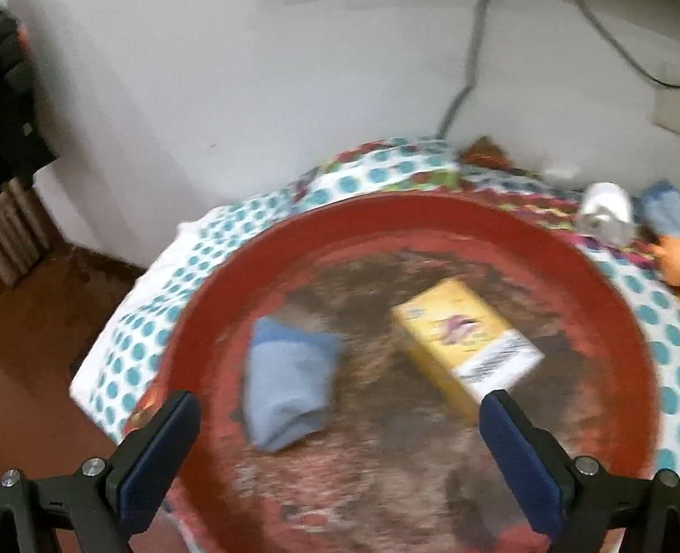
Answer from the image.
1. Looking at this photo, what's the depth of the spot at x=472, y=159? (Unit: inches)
16.4
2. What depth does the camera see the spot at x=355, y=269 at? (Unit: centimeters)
29.7
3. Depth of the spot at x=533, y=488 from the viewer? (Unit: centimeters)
6.2
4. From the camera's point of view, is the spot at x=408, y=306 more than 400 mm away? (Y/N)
N.
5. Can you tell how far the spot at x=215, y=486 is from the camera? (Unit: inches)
6.6
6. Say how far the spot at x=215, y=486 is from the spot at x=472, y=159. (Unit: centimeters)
45.1
